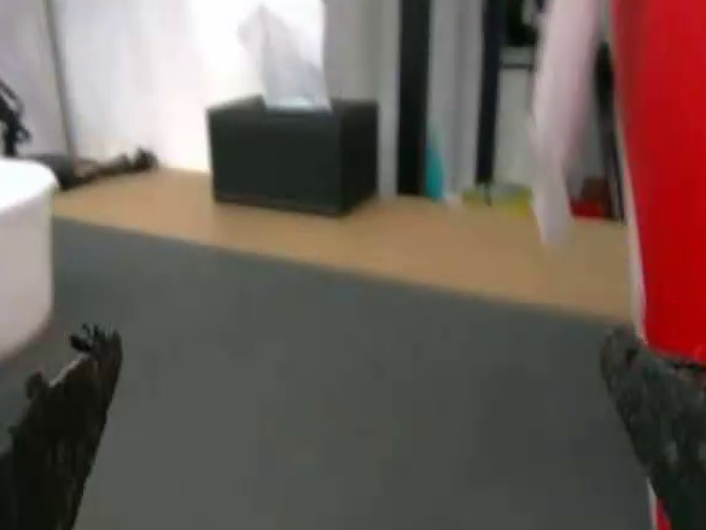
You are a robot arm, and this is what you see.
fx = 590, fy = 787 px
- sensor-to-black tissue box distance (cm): 76.0
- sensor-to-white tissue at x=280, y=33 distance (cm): 72.7
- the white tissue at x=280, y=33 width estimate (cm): 9.1
